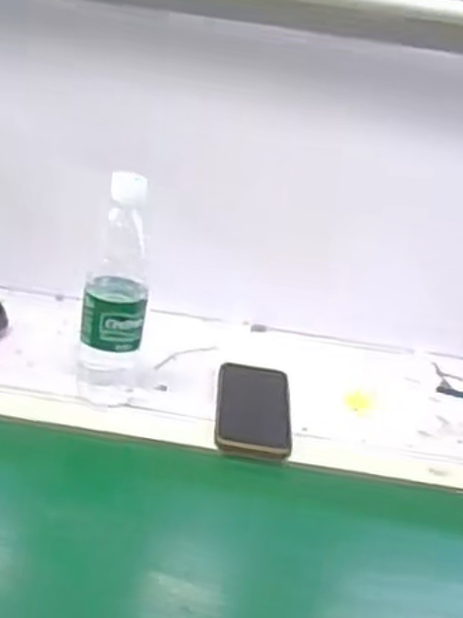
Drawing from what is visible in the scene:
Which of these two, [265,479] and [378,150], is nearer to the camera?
[265,479]

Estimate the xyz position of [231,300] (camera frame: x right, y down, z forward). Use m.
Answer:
(-0.001, -0.011, 1.216)

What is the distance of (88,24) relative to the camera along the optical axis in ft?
3.375

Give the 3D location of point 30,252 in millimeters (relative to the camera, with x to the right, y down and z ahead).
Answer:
(-258, -73, 1127)

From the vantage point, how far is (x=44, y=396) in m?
0.874

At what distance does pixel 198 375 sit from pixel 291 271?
0.316 metres

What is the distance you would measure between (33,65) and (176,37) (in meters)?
0.172

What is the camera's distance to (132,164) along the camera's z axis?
1.119 m

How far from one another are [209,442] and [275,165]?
0.456 meters

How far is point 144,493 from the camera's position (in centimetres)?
84.3

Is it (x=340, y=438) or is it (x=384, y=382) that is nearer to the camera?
(x=340, y=438)

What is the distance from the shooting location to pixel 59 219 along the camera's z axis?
3.680ft

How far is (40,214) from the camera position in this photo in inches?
43.81

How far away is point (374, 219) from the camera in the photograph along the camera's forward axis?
1.207 m

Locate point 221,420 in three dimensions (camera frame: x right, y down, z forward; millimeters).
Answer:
(-10, 114, 882)

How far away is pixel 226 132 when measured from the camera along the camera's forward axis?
3.755ft

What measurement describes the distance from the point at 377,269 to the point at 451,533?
1.630ft

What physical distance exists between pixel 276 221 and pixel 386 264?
160mm

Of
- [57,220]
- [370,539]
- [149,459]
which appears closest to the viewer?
[370,539]

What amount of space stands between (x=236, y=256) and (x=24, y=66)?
1.195 feet

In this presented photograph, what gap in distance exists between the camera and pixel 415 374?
1039 millimetres

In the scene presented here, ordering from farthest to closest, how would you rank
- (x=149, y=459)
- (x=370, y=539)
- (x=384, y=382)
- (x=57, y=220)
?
(x=57, y=220) → (x=384, y=382) → (x=149, y=459) → (x=370, y=539)

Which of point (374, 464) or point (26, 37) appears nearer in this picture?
point (374, 464)
